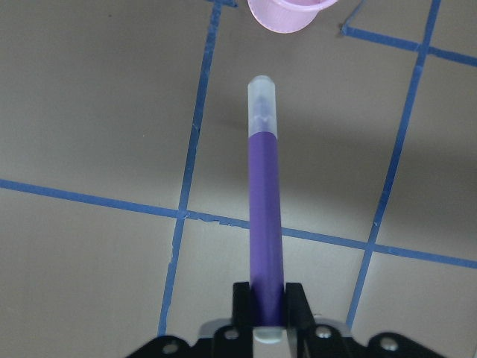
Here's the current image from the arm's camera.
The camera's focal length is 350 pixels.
The purple pen is at a depth of 16.8 centimeters.
Width-wise, the purple pen comes in at 1.5 centimeters.
